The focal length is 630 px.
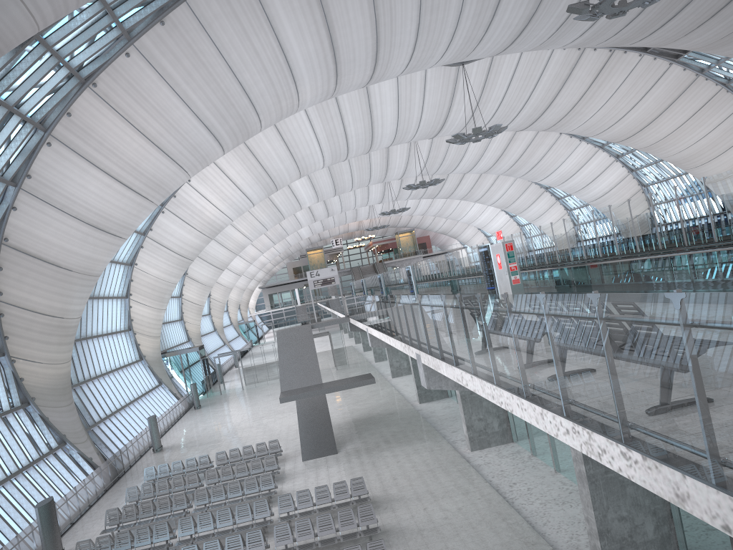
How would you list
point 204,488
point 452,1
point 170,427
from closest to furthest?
point 204,488 → point 452,1 → point 170,427

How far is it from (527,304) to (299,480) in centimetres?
1867

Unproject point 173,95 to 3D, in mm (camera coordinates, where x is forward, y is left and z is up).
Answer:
(24505, 7447, 6922)

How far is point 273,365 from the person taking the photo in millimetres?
50757

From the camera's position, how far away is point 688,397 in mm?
3464

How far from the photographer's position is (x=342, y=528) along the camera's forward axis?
15.9 m

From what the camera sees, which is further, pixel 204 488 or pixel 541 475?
pixel 204 488

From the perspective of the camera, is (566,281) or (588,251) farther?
(588,251)

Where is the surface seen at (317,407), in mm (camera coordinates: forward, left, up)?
(28906, 2233, -6014)

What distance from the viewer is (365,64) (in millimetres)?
29094

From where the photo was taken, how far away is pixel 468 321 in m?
7.91

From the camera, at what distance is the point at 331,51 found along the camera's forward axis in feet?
88.3

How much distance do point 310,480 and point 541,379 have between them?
18169mm

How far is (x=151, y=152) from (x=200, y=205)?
17.2 m

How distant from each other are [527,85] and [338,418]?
89.2ft

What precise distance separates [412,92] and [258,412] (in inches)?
913

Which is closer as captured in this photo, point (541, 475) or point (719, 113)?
point (541, 475)

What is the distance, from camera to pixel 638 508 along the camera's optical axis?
12427 millimetres

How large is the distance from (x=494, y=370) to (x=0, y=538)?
1944 centimetres

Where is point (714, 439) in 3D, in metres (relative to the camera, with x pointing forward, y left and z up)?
(3.30, -1.81, -0.86)

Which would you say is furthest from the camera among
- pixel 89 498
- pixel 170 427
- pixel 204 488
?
pixel 170 427

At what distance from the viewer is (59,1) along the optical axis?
13.7 m

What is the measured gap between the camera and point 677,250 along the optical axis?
13413 mm
